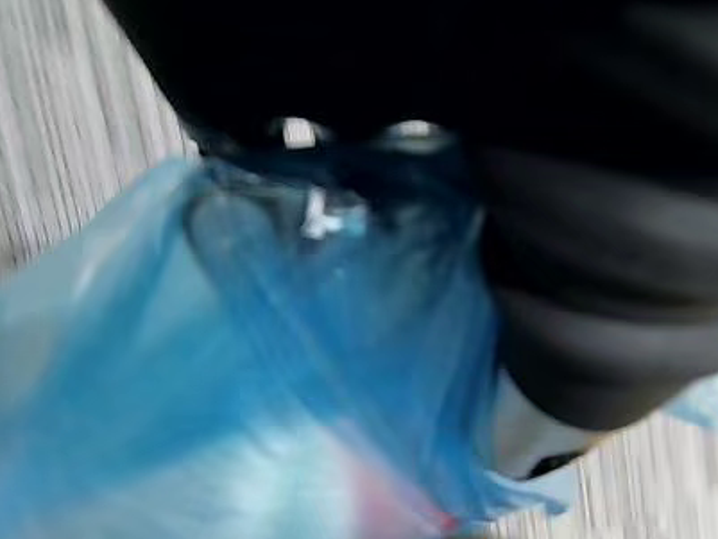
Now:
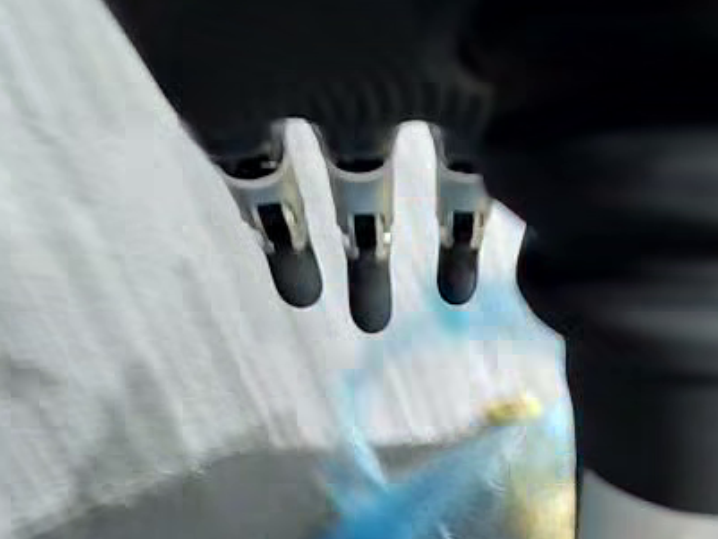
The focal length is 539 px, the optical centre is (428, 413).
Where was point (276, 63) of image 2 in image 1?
on the gripper
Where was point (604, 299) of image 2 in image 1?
on the gripper
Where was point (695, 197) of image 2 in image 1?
on the gripper
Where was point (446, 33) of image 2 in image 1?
on the gripper
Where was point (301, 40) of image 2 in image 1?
on the gripper
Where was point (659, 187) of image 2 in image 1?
on the gripper
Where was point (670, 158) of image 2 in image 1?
on the gripper
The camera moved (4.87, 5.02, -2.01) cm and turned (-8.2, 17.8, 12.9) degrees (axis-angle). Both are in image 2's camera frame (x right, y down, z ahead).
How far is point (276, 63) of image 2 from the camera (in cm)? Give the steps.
Match in image 1: it moves with the camera, so can't triangulate
Estimated depth ≈ 6.2 cm
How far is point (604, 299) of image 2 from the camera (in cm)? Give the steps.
Match in image 1: it moves with the camera, so can't triangulate
Estimated depth ≈ 5.4 cm
